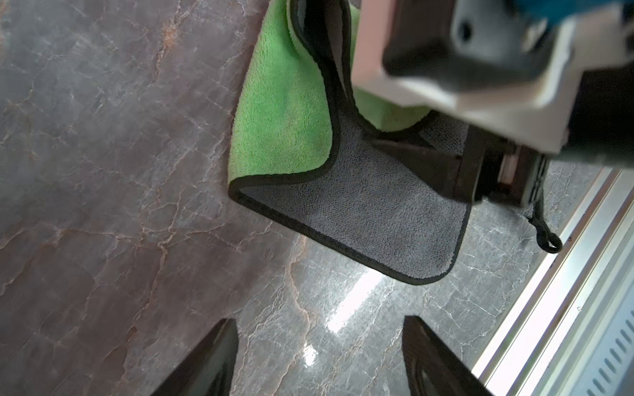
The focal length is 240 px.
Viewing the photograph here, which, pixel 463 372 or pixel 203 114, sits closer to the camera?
pixel 463 372

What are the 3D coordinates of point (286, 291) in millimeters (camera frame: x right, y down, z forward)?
(-24, 68, 190)

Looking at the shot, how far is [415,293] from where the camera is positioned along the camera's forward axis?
0.206 meters

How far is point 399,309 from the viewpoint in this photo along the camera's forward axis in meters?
0.203

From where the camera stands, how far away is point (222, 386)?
0.085 m

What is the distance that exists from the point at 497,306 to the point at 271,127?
0.808 feet

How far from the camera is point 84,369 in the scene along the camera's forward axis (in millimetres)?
167

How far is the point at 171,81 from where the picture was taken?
0.188 meters

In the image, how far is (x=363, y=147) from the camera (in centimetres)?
20.7

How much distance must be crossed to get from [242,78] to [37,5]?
0.152 meters

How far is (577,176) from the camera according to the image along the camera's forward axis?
0.791 feet

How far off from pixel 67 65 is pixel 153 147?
8.2cm

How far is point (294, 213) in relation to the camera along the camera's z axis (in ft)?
0.638

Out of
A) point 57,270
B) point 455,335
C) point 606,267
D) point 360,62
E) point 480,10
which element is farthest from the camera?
point 606,267

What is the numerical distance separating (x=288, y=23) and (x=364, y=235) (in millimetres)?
170

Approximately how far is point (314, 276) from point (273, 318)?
4.2cm

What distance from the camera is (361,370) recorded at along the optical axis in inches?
7.66

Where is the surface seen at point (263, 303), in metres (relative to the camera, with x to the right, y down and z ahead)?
(-0.040, 0.075, 0.187)

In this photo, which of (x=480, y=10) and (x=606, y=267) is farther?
(x=606, y=267)

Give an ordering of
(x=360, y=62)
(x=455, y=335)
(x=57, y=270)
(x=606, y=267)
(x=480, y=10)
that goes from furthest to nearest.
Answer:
(x=606, y=267)
(x=455, y=335)
(x=57, y=270)
(x=360, y=62)
(x=480, y=10)

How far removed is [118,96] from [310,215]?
0.549 feet

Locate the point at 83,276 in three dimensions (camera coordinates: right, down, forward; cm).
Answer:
(-16.1, 5.1, 17.0)
